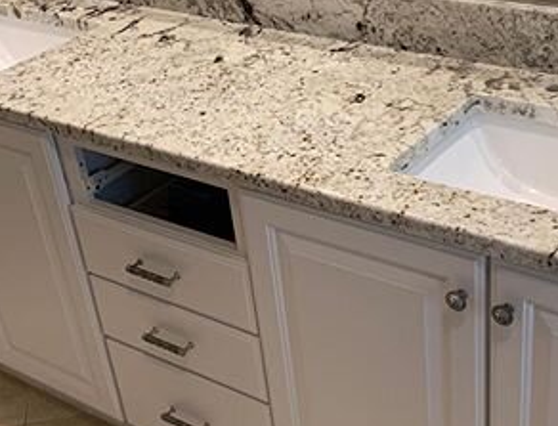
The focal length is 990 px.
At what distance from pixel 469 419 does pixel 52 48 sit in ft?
3.81

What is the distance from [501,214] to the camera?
122cm

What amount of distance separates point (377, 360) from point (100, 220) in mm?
571

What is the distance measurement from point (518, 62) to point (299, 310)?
54 centimetres

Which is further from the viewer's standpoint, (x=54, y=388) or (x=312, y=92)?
(x=54, y=388)

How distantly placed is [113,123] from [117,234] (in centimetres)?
22

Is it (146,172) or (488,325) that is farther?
(146,172)

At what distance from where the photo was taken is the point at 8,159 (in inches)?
70.8

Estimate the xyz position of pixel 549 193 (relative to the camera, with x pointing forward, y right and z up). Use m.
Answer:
(1.51, 0.42, 0.03)

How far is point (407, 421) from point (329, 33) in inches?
28.7

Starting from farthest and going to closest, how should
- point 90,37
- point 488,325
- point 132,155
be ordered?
point 90,37 > point 132,155 > point 488,325

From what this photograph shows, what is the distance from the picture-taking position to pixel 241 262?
5.02 feet

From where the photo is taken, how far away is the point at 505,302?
1242 mm

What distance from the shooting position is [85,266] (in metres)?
1.83

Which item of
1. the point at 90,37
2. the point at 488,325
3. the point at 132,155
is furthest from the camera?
the point at 90,37

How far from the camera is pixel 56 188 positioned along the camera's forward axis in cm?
175

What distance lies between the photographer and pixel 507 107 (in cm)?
152

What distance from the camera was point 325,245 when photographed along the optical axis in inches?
55.0

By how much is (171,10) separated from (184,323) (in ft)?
2.23

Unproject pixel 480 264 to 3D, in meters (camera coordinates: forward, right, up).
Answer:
(1.24, 0.26, -0.07)

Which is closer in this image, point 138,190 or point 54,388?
point 138,190

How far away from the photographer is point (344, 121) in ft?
4.94

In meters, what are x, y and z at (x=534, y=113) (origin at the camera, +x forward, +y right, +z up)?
(1.49, 0.39, 0.15)
